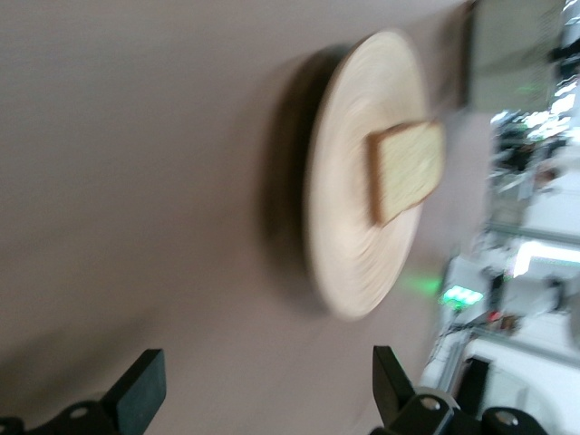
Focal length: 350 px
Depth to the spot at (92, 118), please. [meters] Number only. 0.174
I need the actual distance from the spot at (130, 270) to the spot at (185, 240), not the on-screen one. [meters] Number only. 0.040
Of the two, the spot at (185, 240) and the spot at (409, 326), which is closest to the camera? spot at (185, 240)
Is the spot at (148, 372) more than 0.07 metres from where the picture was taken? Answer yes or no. Yes.
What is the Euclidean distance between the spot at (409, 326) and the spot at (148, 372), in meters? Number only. 0.712
